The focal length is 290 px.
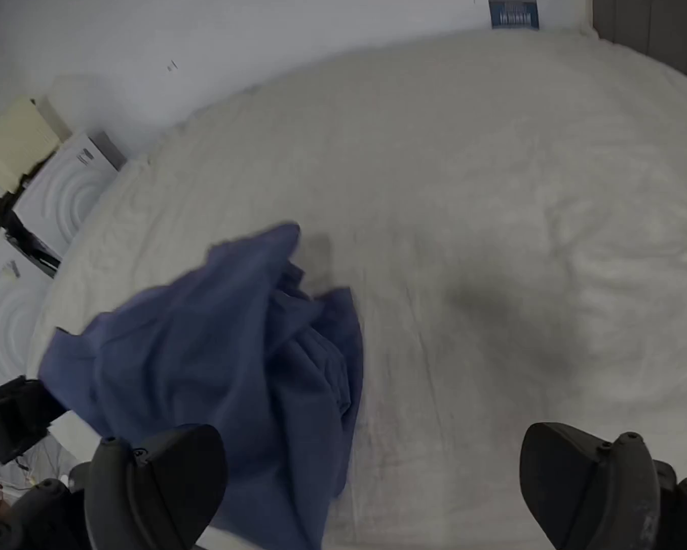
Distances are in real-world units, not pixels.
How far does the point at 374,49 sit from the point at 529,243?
0.82 meters

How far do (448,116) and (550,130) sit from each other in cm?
14.0

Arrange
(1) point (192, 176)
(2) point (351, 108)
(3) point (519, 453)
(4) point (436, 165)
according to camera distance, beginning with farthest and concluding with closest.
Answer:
1. (1) point (192, 176)
2. (2) point (351, 108)
3. (4) point (436, 165)
4. (3) point (519, 453)

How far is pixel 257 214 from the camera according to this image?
0.35 m

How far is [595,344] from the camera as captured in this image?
5.76 inches

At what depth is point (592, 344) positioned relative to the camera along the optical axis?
5.79 inches

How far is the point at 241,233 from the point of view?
345 millimetres

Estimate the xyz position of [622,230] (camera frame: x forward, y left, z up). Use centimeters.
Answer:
(17.3, -24.6, 4.5)

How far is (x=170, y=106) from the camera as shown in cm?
103.4

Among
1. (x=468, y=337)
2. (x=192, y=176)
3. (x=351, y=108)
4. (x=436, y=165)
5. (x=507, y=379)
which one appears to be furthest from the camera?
(x=192, y=176)

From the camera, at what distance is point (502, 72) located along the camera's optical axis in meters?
0.38

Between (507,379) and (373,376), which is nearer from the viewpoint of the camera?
(507,379)

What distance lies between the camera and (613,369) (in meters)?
0.13

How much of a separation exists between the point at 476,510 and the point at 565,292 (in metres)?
0.17

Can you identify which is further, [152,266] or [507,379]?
[152,266]

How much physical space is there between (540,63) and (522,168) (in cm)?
38.7

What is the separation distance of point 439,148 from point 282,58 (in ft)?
3.08

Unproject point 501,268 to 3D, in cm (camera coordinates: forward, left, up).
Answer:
(20.6, -12.5, 0.6)

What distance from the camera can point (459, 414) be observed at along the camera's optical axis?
0.537ft

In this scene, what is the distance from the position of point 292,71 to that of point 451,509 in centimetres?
111.7

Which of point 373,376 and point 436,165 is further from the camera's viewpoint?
point 436,165

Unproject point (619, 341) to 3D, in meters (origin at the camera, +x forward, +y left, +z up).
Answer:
(0.138, -0.197, -0.046)

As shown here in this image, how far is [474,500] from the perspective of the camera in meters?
0.13
